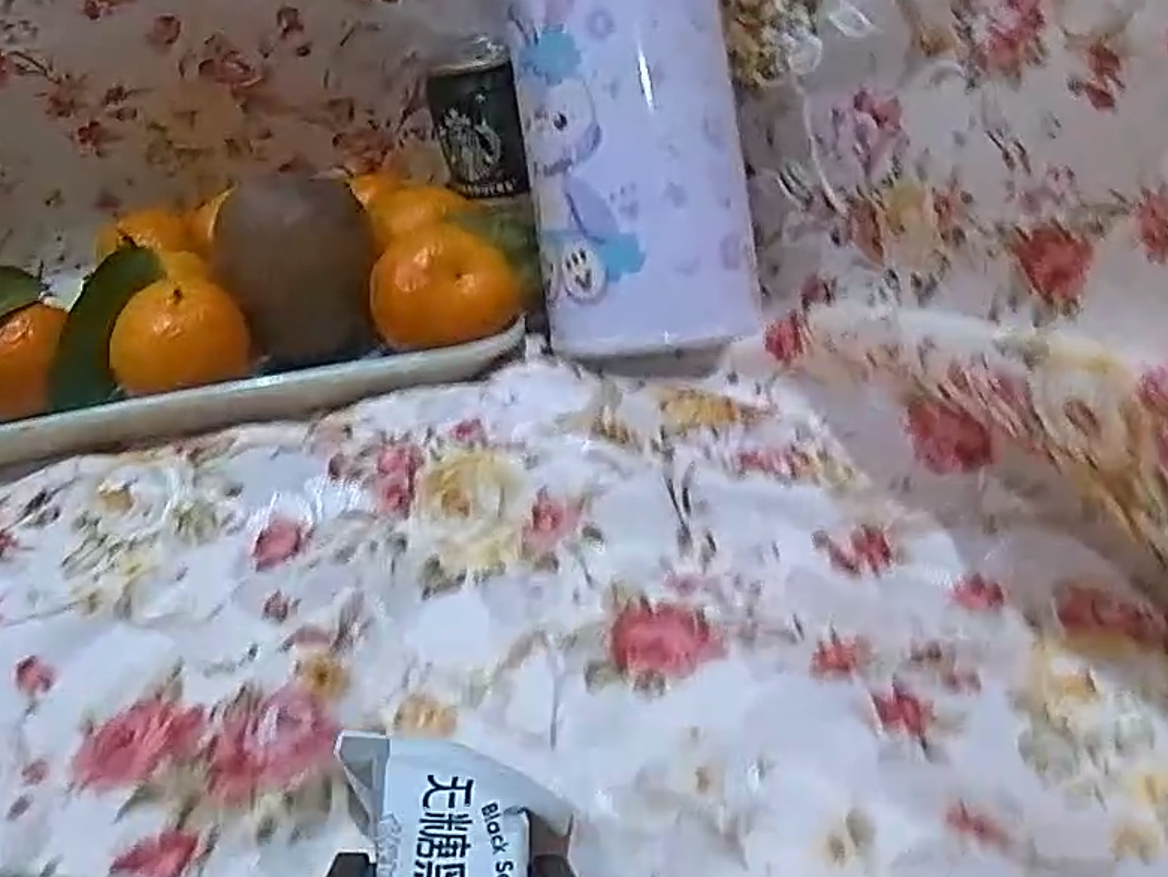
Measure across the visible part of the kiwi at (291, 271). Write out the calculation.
Physical size ≈ 4.4 cm
Endpoints: (225, 285), (369, 256)
Apparent size = √((369 - 225)² + (285 - 256)²) = 147 px
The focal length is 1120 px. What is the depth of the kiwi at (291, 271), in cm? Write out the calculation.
Depth = focal length · physical size / apparent size = 1120 · 4.4 / 147 = 33.5 cm
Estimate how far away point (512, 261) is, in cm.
32.2
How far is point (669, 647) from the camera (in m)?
0.221
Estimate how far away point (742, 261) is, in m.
0.304
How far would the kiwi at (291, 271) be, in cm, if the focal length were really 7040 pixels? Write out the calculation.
Depth = focal length · physical size / apparent size = 7040 · 4.4 / 147 = 210.7 cm
